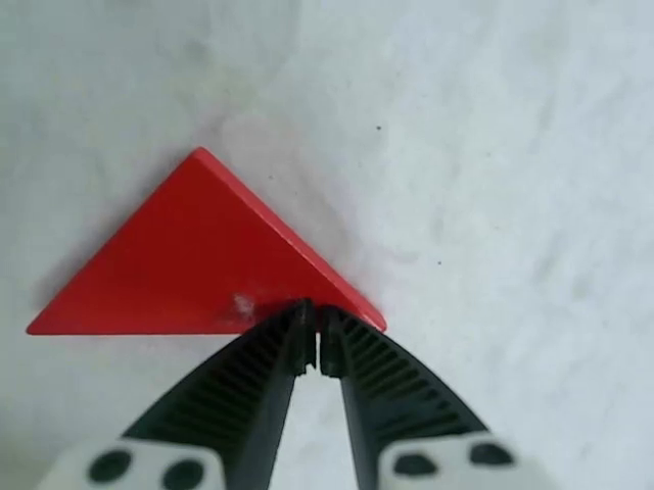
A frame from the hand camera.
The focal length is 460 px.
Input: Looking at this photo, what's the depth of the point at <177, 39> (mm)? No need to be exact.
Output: About 109 mm.
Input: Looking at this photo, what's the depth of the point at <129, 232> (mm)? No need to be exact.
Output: About 118 mm.
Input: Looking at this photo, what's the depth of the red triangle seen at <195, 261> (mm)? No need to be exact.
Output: About 121 mm.
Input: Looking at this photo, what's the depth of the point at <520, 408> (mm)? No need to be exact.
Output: About 144 mm.
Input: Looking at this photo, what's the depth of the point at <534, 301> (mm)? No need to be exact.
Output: About 133 mm.
